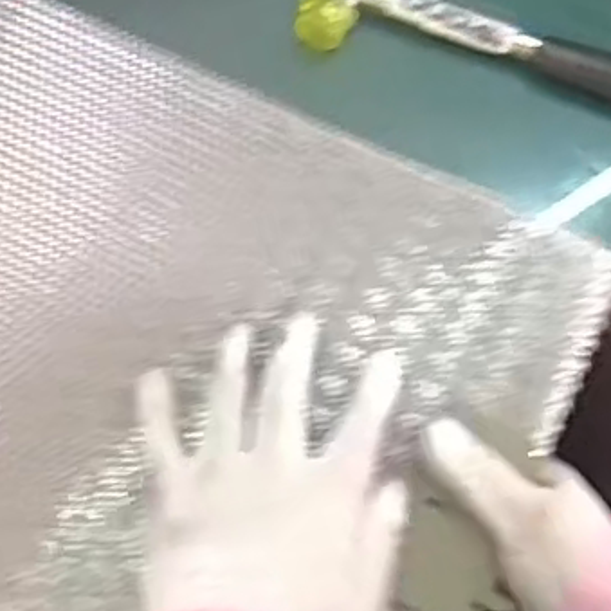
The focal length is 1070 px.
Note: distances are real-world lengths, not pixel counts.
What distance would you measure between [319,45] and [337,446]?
19.5cm

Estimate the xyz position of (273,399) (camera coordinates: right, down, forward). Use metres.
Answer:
(-0.013, 0.039, 0.448)

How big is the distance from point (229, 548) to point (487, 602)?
0.369 ft

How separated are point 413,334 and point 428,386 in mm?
25

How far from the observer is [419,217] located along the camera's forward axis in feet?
1.59

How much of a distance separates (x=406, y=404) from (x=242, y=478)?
7.8 centimetres

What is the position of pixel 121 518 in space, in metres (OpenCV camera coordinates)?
(-0.079, 0.092, 0.464)

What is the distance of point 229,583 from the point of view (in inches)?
16.35

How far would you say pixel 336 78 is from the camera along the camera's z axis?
21.05 inches

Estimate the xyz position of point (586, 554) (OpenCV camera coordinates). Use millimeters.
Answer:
(115, 102, 432)

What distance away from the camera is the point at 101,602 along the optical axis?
0.45m

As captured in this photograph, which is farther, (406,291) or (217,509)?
(406,291)

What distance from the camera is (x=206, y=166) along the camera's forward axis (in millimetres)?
506

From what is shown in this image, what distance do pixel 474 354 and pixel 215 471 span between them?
0.13 metres

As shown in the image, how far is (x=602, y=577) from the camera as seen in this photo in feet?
1.41

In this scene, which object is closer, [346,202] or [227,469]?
[227,469]

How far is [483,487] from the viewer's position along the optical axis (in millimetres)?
430

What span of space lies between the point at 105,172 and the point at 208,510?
0.571 ft

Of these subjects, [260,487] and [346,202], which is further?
[346,202]

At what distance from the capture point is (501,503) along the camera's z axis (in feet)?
1.41

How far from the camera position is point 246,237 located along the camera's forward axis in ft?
1.63
